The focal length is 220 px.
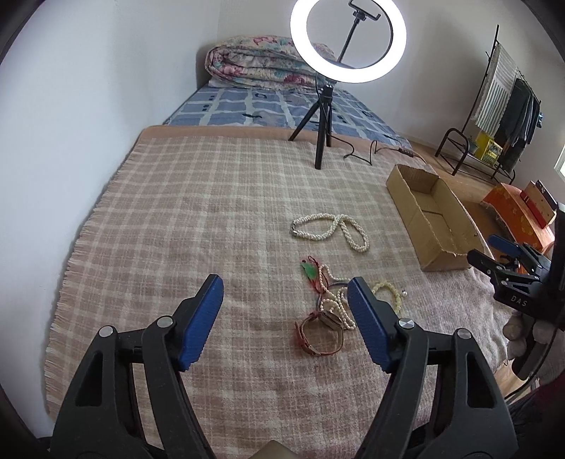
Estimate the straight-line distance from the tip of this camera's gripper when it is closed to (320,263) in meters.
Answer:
0.197

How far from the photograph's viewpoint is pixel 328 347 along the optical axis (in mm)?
237

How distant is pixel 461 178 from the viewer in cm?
154.4

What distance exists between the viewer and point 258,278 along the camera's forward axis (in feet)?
0.944

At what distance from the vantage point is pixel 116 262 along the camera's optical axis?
9.98 inches

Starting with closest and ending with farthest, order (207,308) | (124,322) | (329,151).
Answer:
(207,308) → (124,322) → (329,151)

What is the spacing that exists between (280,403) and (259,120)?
737 mm

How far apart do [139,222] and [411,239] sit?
50.0 cm

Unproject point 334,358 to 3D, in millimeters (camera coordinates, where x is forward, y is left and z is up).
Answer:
(226, -63, -167)

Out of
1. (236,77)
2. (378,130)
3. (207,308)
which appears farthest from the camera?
(236,77)

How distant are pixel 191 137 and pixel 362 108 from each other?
1.023 meters

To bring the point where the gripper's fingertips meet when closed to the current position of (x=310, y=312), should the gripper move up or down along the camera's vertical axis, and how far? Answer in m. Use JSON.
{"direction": "down", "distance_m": 0.082}

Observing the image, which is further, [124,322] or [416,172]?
[416,172]

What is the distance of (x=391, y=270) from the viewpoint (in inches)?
12.87

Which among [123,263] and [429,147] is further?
[429,147]

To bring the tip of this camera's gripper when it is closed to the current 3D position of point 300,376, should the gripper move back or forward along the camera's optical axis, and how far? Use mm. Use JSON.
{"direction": "forward", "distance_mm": 77}

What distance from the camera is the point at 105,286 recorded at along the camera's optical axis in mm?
225

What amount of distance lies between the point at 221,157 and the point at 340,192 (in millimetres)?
276

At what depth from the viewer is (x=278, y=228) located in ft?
1.160

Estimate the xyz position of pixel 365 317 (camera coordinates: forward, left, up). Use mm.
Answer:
(86, -36, -42)

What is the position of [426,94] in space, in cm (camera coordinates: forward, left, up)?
(145.3, -133.7, 120.2)

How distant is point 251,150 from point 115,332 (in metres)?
0.498

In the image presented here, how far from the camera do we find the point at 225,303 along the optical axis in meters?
0.255

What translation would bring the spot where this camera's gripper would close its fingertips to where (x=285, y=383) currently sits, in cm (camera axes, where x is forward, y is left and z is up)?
(6.9, -0.3, -14.8)

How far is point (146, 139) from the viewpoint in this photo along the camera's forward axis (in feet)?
1.572

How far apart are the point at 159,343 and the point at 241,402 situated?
194mm

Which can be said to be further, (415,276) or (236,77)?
(236,77)
